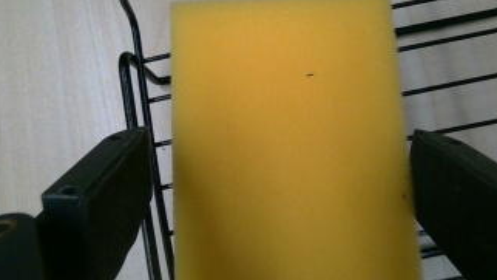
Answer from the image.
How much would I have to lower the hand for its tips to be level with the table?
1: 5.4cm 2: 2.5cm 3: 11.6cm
1: 5.4cm
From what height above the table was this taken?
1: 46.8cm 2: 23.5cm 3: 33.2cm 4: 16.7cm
4: 16.7cm
